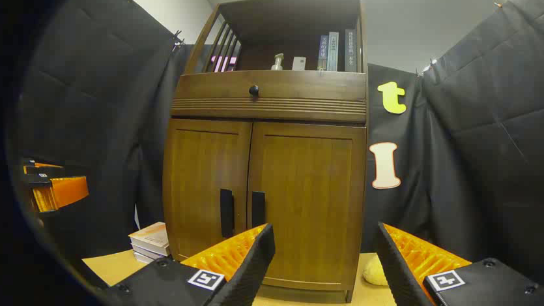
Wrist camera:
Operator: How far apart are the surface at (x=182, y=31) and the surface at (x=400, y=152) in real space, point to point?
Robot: The surface at (x=400, y=152) lies at a distance from the surface at (x=182, y=31) of about 204cm.
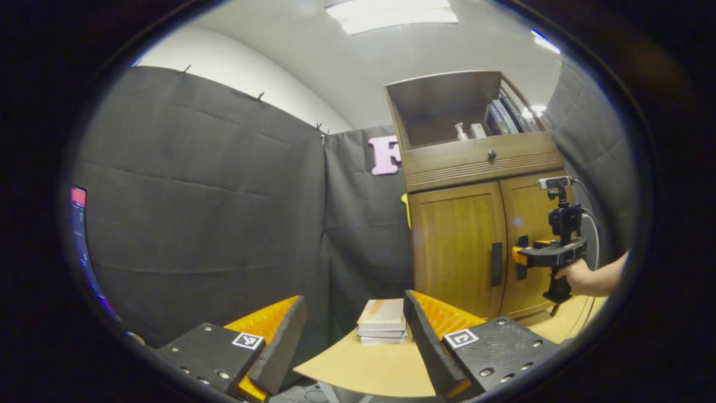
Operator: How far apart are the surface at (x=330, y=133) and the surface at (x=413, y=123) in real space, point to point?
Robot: The surface at (x=413, y=123) lies at a distance from the surface at (x=330, y=133) of about 88cm.
